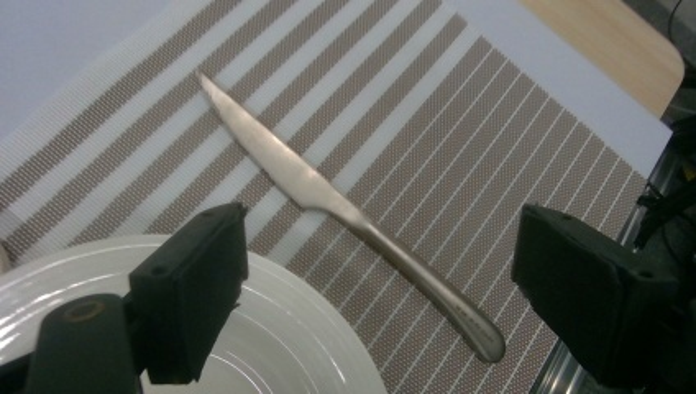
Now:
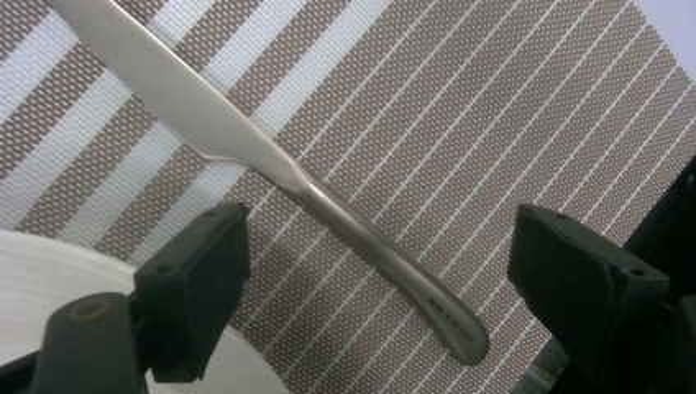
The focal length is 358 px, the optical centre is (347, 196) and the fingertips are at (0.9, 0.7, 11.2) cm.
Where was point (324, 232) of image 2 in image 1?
[379, 259]
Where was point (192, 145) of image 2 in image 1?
[294, 199]
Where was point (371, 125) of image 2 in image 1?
[406, 187]
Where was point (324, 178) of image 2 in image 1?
[377, 221]
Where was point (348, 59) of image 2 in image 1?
[389, 148]
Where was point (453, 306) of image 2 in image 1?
[474, 314]
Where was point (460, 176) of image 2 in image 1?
[468, 220]
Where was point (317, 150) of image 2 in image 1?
[372, 203]
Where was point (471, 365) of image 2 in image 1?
[494, 363]
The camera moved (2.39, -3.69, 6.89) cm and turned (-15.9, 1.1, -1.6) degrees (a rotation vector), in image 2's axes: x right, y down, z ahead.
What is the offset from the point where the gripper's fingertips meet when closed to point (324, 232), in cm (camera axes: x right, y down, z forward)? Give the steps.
Match in image 1: (379, 259)
Lens distortion: small
With the camera's turn undone = (379, 259) rotated by (15.9, -1.1, 1.6) degrees = (371, 160)
Shift in y = 160 - 232 = -72 px
Pixels from centre = 160 - 196 = -36 px
Depth = (focal length * move down - pixels from centre * move ahead) / shift = (358 * (-3.69) - (-36) * 6.89) / (-72) = (-1321.02 - (-248.04)) / (-72) = -1072.98 / (-72) = 14.9 cm
Right of the camera = (x - centre x) * depth / focal length = (324 - 347) * 14.9 / 358 = -1.0 cm
Down from the camera = (y - centre y) * depth / focal length = (232 - 196) * 14.9 / 358 = 1.5 cm
Offset = (right, down, depth) - fingertips = (-1.0, 1.5, 14.9) - (0.9, 0.7, 11.2) = (-1.9, 0.8, 3.7) cm
If I closed now, would that point be between the fingertips? no
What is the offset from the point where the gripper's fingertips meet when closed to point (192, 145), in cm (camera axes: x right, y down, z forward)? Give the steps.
Match in image 1: (294, 199)
Lens distortion: small
With the camera's turn undone = (294, 199) rotated by (15.9, -1.1, 1.6) degrees = (286, 95)
Shift in x = 286 - 192 = 94 px
Pixels from centre = 286 - 347 = -61 px
Depth = (focal length * move right - pixels from centre * move ahead) / shift = (358 * 2.39 - (-61) * 6.89) / 94 = (855.62 - (-420.29)) / 94 = 1275.91 / 94 = 13.6 cm
Right of the camera = (x - centre x) * depth / focal length = (192 - 347) * 13.6 / 358 = -5.9 cm
Down from the camera = (y - centre y) * depth / focal length = (145 - 196) * 13.6 / 358 = -1.9 cm
Offset = (right, down, depth) - fingertips = (-5.9, -1.9, 13.6) - (0.9, 0.7, 11.2) = (-6.8, -2.6, 2.4) cm
If I closed now, would that point be between the fingertips? no
